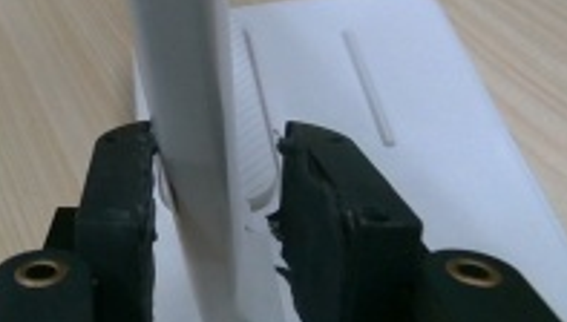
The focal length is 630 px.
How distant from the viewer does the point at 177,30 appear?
69mm

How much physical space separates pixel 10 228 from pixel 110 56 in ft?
0.29

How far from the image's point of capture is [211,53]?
74 mm

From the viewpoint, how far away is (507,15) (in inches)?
10.67

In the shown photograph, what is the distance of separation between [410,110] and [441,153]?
2.1 centimetres

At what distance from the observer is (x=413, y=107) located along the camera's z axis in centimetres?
23.9

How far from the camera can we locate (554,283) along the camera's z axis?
0.20 meters

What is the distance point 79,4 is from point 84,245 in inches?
9.50

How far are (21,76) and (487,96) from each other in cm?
18.7

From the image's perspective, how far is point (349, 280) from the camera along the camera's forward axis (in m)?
0.08

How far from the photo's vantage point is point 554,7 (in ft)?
0.90

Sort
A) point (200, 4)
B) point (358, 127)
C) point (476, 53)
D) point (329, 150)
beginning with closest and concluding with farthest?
point (200, 4)
point (329, 150)
point (358, 127)
point (476, 53)

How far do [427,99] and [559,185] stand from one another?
5.1 cm

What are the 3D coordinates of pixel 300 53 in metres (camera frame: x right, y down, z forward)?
(0.006, -0.044, 0.257)

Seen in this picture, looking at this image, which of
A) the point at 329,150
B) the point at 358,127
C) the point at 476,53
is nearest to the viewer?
the point at 329,150

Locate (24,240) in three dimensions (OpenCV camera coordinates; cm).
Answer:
(-9.2, 2.8, 21.1)

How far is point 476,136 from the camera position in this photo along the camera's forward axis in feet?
0.76

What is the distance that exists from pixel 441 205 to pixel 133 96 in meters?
0.12

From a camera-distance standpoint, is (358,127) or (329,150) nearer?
(329,150)

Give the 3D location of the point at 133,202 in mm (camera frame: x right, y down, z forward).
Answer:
(-18, 5, 75)

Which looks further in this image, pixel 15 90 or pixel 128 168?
pixel 15 90

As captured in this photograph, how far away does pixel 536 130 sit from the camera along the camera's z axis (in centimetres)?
23.7

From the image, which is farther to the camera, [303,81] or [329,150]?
[303,81]
